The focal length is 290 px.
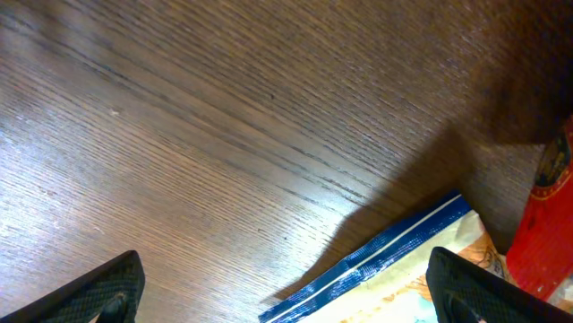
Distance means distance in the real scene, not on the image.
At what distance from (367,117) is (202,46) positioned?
0.067 metres

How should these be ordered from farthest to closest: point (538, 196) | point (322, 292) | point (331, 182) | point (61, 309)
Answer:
point (322, 292) → point (331, 182) → point (538, 196) → point (61, 309)

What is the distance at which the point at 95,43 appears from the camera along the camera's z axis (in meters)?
0.105

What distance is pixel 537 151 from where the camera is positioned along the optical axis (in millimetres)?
119

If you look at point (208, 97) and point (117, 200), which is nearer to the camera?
point (208, 97)

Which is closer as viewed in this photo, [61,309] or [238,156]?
[61,309]

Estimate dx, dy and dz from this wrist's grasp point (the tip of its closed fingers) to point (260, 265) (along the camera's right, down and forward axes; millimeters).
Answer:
(-14, 23, 66)

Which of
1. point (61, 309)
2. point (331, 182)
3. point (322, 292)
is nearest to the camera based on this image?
point (61, 309)

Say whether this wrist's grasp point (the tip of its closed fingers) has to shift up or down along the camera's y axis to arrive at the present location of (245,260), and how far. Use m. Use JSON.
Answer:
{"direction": "down", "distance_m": 0.020}

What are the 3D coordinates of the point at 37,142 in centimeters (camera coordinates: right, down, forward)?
(-11.1, -0.9, 12.7)

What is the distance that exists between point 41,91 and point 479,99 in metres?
0.171

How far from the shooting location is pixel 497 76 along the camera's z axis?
0.342 feet

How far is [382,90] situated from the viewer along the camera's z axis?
10.9cm

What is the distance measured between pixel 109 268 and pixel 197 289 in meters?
0.107

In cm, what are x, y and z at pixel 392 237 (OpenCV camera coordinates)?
(5.1, 3.7, 14.1)

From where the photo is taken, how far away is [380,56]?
103 mm

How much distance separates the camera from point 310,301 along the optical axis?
0.167 metres

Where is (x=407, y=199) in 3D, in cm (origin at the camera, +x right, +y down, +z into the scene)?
(5.6, 1.7, 13.4)

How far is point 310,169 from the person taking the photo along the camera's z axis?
5.03 inches

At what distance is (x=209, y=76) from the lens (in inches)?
4.30

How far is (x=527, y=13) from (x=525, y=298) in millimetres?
88

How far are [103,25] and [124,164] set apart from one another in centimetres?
5.8

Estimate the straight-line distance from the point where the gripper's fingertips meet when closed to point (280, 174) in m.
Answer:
0.045

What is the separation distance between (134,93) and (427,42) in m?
0.110

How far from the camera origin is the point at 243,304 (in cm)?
18.1

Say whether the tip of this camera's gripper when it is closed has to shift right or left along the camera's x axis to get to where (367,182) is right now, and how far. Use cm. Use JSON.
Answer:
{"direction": "right", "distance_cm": 3.7}
